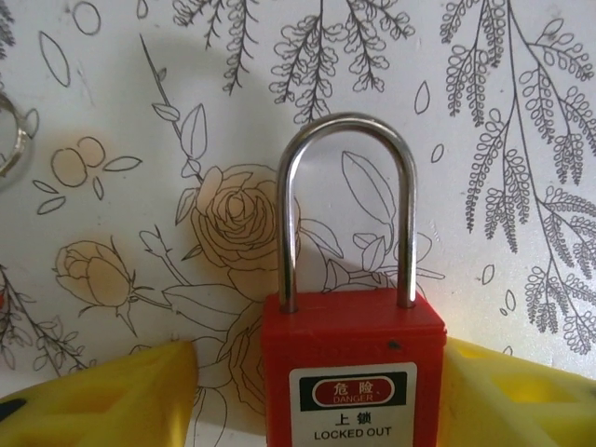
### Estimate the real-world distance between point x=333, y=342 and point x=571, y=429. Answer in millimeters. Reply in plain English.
I'd say 41 millimeters.

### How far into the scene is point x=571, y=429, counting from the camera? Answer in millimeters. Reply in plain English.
Maybe 59 millimeters.

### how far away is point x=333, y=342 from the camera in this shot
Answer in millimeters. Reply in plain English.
Estimated at 74 millimeters.

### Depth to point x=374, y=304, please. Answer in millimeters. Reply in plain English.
Around 84 millimeters.

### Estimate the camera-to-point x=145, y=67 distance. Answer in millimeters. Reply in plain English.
Approximately 79 millimeters.

